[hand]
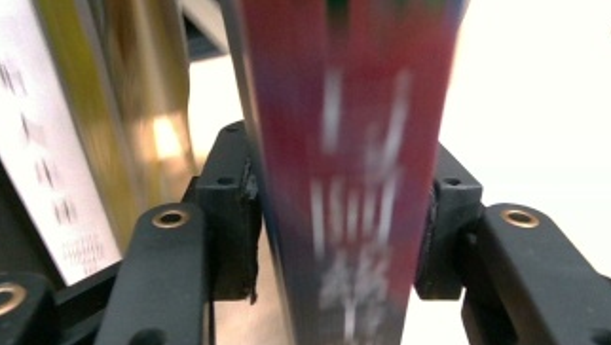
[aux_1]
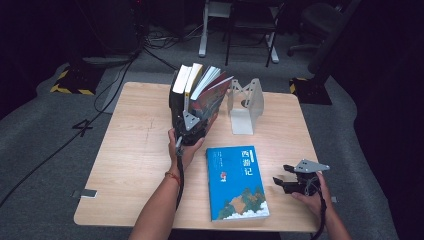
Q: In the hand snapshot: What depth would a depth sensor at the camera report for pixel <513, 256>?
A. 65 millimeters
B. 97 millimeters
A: A.
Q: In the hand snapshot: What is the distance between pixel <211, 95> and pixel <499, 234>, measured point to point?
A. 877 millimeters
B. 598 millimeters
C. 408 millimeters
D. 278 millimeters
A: D.
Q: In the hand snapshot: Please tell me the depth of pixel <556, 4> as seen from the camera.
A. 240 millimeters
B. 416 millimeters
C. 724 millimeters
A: A.
